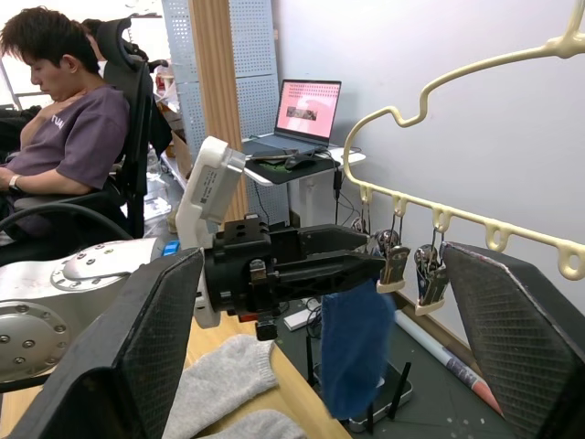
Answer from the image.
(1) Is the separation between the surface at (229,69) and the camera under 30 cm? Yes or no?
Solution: no
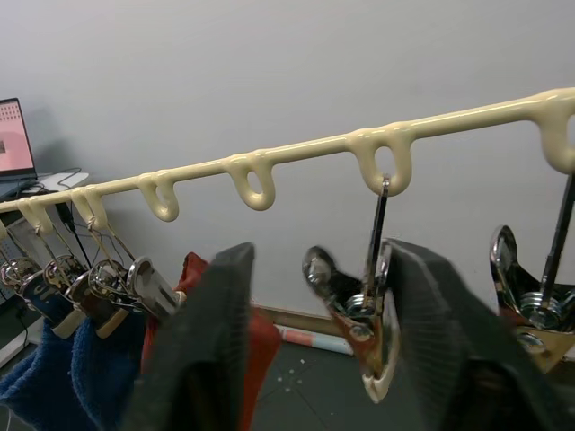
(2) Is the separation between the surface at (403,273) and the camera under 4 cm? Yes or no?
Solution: no
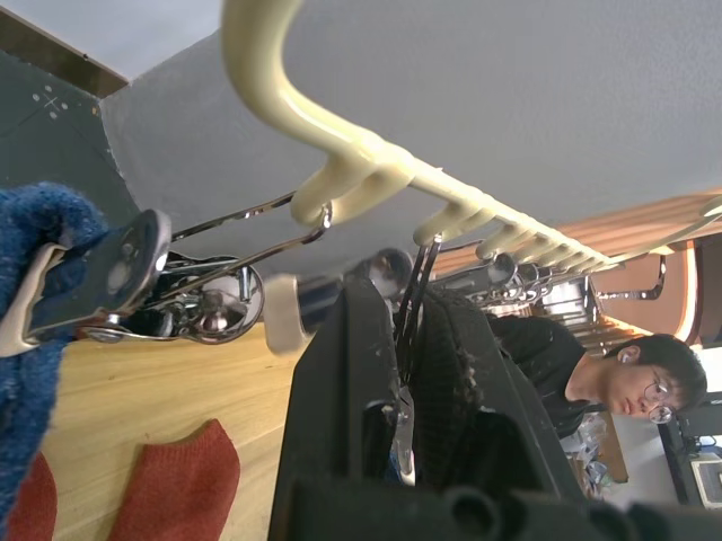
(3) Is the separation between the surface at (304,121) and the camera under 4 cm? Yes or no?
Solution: no
